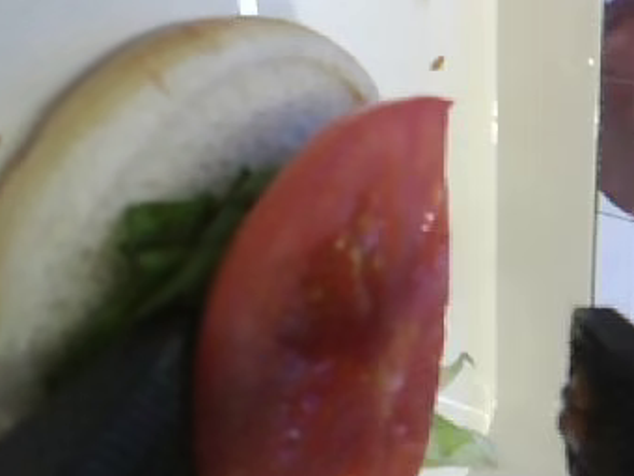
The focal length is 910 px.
- The surface at <252, 8> and the surface at <41, 157>: which one is nearer to the camera?
[A] the surface at <41, 157>
[B] the surface at <252, 8>
- A
- Distance of the surface at <30, 392> from the lens?
[A] 11.5cm
[B] 7.2cm
- A
- Taking depth into account, what's the distance between the surface at <280, 346> and the surface at <427, 55>?
[A] 6.8cm
[B] 9.8cm
- B
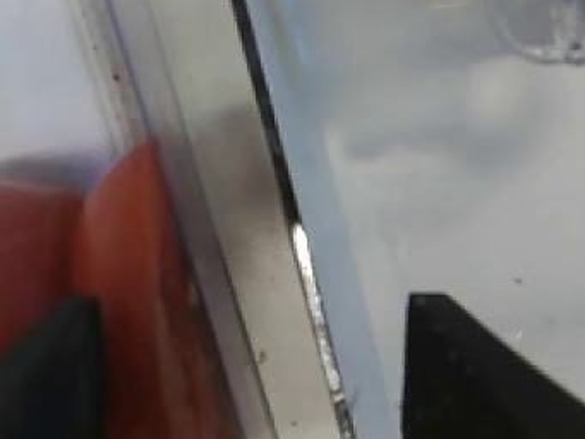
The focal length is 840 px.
- Distance of the surface at <482, 155> from the lens?
[A] 8.6cm
[B] 12.4cm
[C] 17.7cm
- C
- Taking depth into account, what's the distance between the surface at <534, 360> and the surface at <180, 72>?
[A] 18.1cm
[B] 5.6cm
[C] 32.5cm
[D] 10.1cm
- D
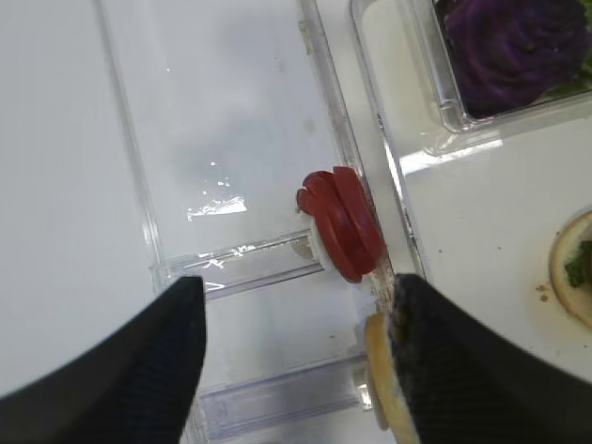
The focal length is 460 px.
- Distance of the surface at <265, 227> from the lens?
[A] 23.3cm
[B] 15.0cm
[C] 36.3cm
- C
- Taking depth into account, what's the distance between the surface at <404, 153> and the surface at <17, 120>?
[A] 60.7cm
[B] 32.2cm
- B
